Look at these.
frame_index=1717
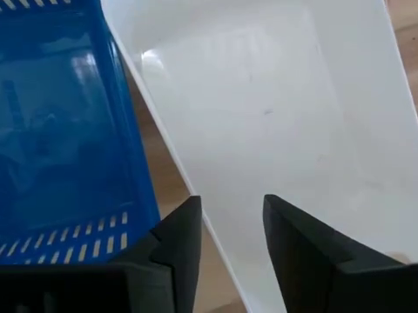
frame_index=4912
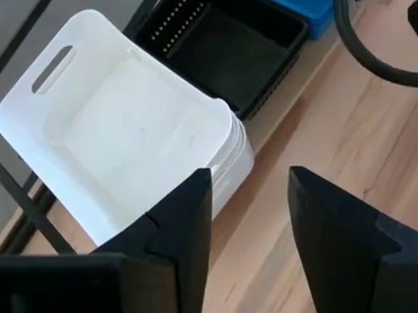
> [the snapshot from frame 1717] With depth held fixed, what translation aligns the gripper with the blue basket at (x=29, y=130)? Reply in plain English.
In the wrist camera view, aligning the jaws with the blue basket at (x=29, y=130) takes a move of 11.7 cm left and 1.4 cm up.
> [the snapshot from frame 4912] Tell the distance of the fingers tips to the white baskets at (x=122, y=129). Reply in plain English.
The white baskets at (x=122, y=129) sit 28.7 cm from the gripper's fingertips.
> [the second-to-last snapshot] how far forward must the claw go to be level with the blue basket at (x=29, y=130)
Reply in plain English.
The forward distance from the fingertips along the gripper's pointing direction to the blue basket at (x=29, y=130) is 6.6 cm.
